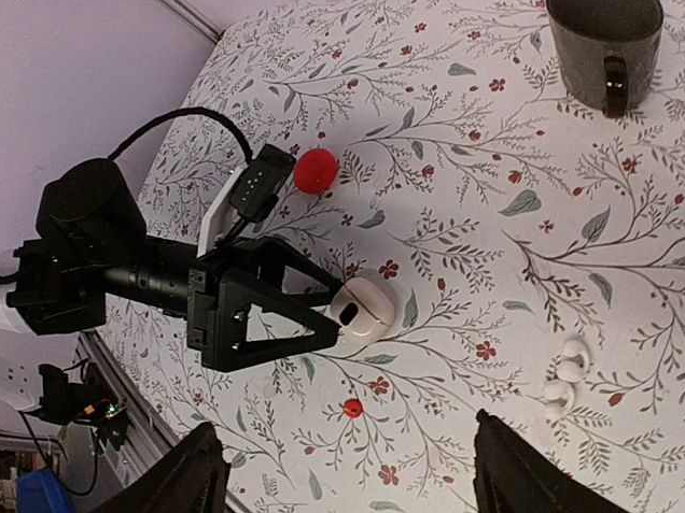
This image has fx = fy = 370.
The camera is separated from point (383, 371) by twenty-eight centimetres.
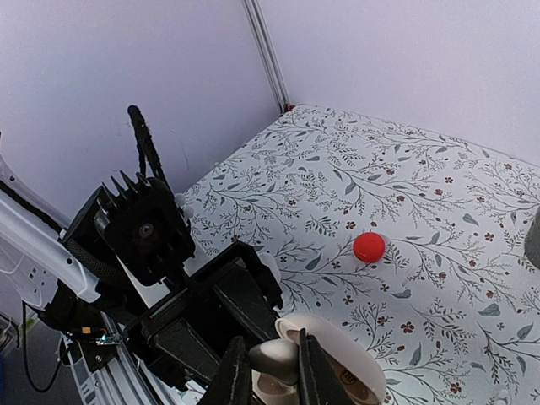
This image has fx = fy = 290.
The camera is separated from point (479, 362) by twenty-five centimetres.
